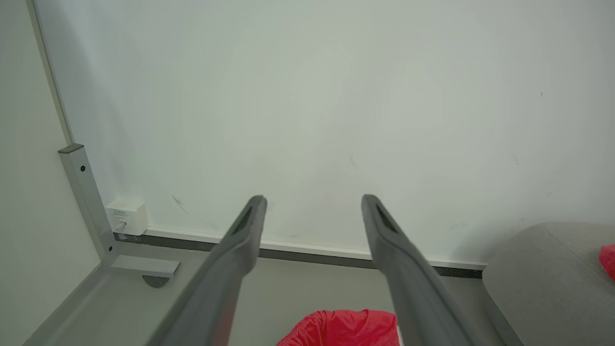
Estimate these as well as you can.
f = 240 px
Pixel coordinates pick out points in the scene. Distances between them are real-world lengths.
The distance separating the point at 55,129 and the point at 144,248 is roughly 0.430 m.
The depth of the point at 144,248 is 0.721 m.
The distance between the lens and the point at 396,94 is 0.529 m.
Of the point at 537,196 and the point at 220,21, the lower depth value goes to the point at 220,21.
The point at 55,129 sits 0.418 m from the camera.
The point at 396,94 and the point at 335,172 sit about 0.236 m from each other.
Along the camera's viewing axis, the point at 335,172 is 0.622 m out.
